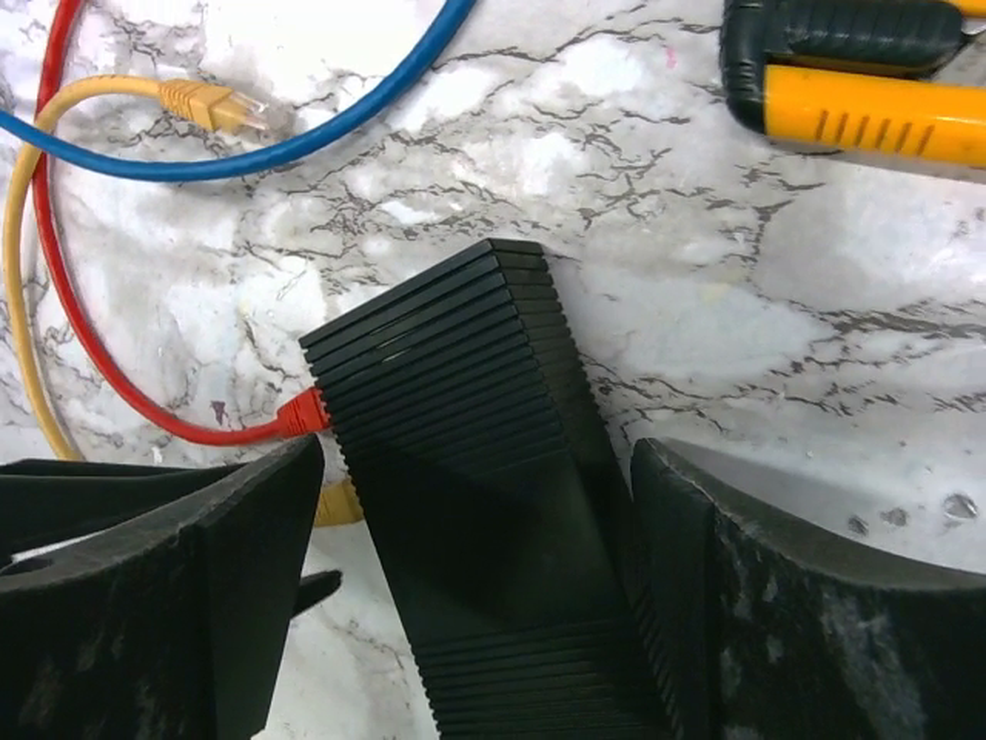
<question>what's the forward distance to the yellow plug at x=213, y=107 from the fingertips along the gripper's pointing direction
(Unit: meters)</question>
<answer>I'd say 0.102 meters.</answer>
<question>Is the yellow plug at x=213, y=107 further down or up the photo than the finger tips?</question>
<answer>The yellow plug at x=213, y=107 is further up in the photo.</answer>
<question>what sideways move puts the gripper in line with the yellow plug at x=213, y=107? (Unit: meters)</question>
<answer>Should be 0.082 meters to the left.</answer>
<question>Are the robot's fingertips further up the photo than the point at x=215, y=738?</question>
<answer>Yes.</answer>
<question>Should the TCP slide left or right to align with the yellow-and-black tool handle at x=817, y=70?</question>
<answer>It's right for the yellow-and-black tool handle at x=817, y=70.</answer>
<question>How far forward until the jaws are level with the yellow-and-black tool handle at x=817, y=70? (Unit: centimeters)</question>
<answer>3.5 centimeters from the fingertips.</answer>
